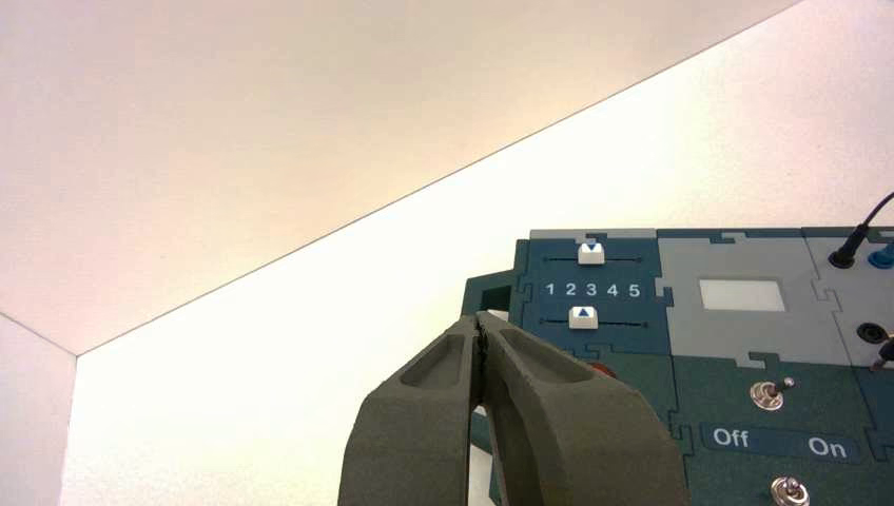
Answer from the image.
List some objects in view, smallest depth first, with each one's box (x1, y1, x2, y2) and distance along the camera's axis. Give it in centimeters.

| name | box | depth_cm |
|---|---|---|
| black probe plug | [870, 337, 894, 371] | 26.6 |
| green gray task board | [462, 228, 894, 506] | 29.0 |
| blue plug | [868, 242, 894, 269] | 30.1 |
| black probe plug | [829, 192, 894, 269] | 30.4 |

